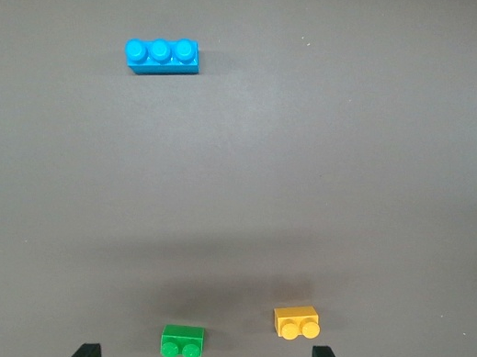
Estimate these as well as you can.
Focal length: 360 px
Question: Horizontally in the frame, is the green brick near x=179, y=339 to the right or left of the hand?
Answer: Left

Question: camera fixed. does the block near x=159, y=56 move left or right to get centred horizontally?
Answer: Right

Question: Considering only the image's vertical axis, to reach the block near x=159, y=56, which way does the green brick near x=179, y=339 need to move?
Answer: Up

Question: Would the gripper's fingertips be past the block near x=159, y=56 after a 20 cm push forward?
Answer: No

